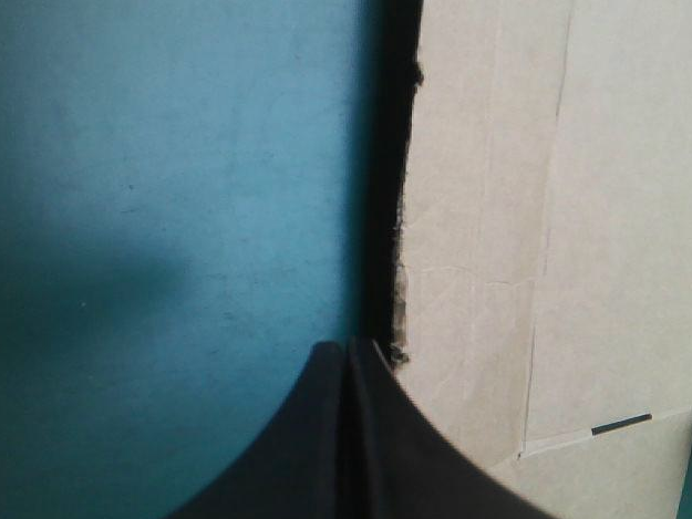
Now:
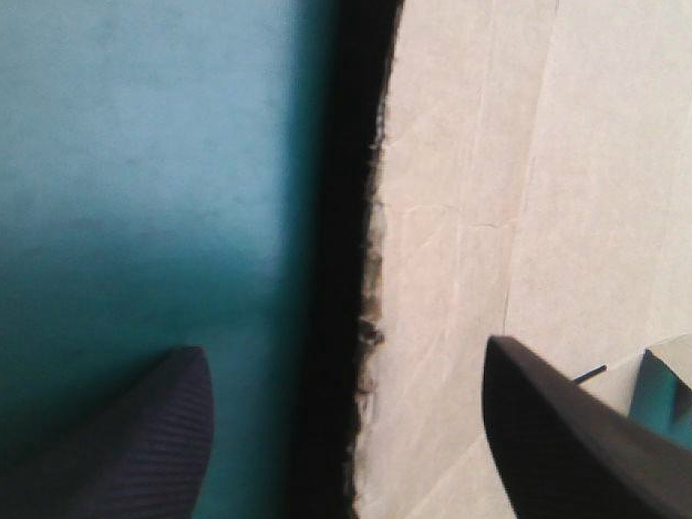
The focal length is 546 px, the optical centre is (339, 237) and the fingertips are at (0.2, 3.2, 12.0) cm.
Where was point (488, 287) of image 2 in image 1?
[506, 331]
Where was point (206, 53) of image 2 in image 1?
[288, 175]
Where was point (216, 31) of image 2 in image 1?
[293, 162]
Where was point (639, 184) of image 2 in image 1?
[671, 248]
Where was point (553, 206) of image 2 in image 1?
[573, 268]
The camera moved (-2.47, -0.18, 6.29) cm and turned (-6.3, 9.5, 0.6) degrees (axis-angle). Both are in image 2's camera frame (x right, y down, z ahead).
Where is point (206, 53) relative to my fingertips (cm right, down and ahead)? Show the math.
In image 1: (288, 175)
Lens distortion: small
Corrected for the turn = (288, 175) rotated by (6.3, -9.5, -0.6) degrees = (191, 111)
Shift in y = 111 − 53 = 58 px
Pixels from centre = 111 − 237 = -126 px
Depth = (focal length × move down − pixels from centre × move ahead) ÷ shift = (546 × (-0.18) − (-126) × 6.29) ÷ 58 = (-98.28 − (-792.54)) ÷ 58 = 694.26 ÷ 58 = 12.0 cm
Right of the camera = (x − centre x) × depth ÷ focal length = (206 − 339) × 12.0 ÷ 546 = -2.9 cm
Down from the camera = (y − centre y) × depth ÷ focal length = (53 − 237) × 12.0 ÷ 546 = -4.0 cm
Offset = (right, down, depth) − fingertips = (-2.9, -4.0, 12.0) − (0.2, 3.2, 12.0) = (-3.1, -7.2, 0.0) cm
Would the fingertips close on that exact spot? no
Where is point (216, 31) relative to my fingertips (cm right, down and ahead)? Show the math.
In image 1: (293, 162)
Lens distortion: small
Corrected for the turn = (293, 162) rotated by (6.3, -9.5, -0.6) degrees = (196, 97)
Shift in y = 97 − 31 = 66 px
Pixels from centre = 97 − 237 = -140 px
Depth = (focal length × move down − pixels from centre × move ahead) ÷ shift = (546 × (-0.18) − (-140) × 6.29) ÷ 66 = (-98.28 − (-880.6)) ÷ 66 = 782.32 ÷ 66 = 11.9 cm
Right of the camera = (x − centre x) × depth ÷ focal length = (216 − 339) × 11.9 ÷ 546 = -2.7 cm
Down from the camera = (y − centre y) × depth ÷ focal length = (31 − 237) × 11.9 ÷ 546 = -4.5 cm
Offset = (right, down, depth) − fingertips = (-2.7, -4.5, 11.9) − (0.2, 3.2, 12.0) = (-2.9, -7.7, -0.1) cm
Would the fingertips close on that exact spot? no
